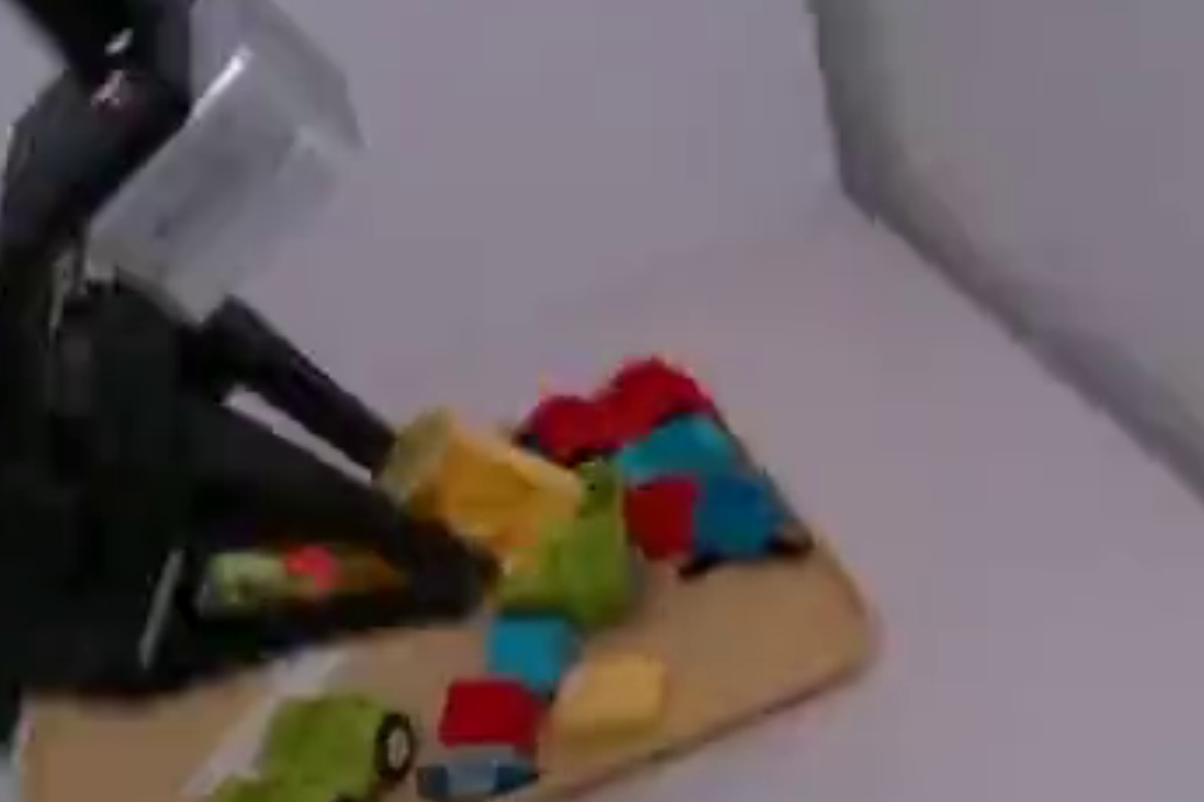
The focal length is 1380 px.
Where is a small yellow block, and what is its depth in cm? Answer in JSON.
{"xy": [614, 695], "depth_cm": 55.9}
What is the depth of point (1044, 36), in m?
0.604
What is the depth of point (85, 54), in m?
0.244
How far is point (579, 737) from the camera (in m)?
0.563
